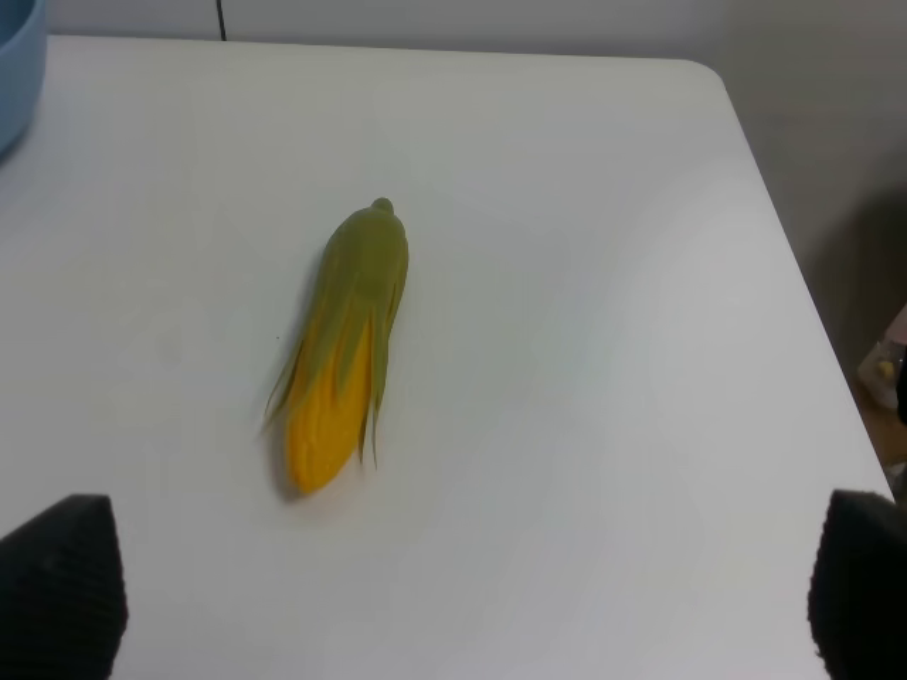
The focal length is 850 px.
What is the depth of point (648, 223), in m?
0.56
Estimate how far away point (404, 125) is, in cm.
61.4
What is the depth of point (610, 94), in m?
0.66
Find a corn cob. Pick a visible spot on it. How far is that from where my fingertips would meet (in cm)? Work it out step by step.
Where the fingertips would meet: at (483, 564), depth ≈ 12.0 cm
Corn cob: at (343, 356), depth ≈ 41.5 cm
Ahead = object depth − fingertip depth = 41.5 − 12.0 = 29.5 cm
Right of the fingertips ≈ -5.6 cm
Down from the fingertips ≈ -2.5 cm
Distance = √(ahead² + right² + down²) = √(29.5² + (-5.6)² + (-2.5)²) = 30.1 cm
